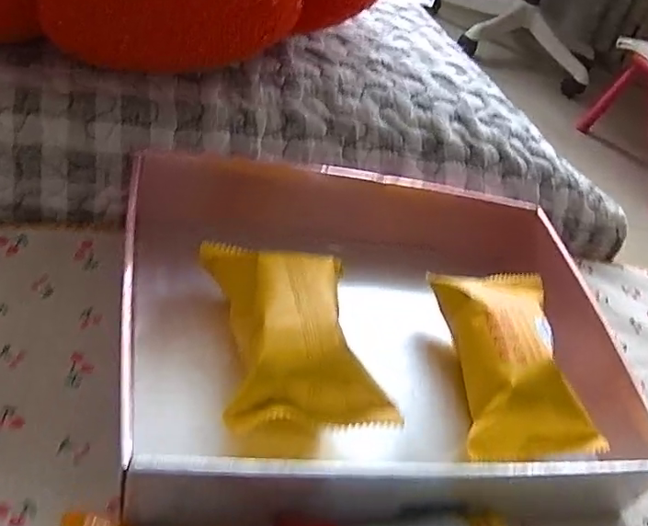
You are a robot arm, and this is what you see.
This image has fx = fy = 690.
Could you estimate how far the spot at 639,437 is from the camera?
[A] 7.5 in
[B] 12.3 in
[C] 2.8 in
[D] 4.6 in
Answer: [B]
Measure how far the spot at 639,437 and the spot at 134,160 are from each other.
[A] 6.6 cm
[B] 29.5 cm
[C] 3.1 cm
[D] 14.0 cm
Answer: [B]
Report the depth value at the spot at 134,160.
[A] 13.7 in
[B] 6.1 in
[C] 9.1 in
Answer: [A]
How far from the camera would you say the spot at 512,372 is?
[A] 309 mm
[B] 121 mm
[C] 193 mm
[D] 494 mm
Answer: [A]
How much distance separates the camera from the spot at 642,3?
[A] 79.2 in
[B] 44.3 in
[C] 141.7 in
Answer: [A]
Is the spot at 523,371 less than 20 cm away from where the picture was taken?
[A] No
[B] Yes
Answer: [A]
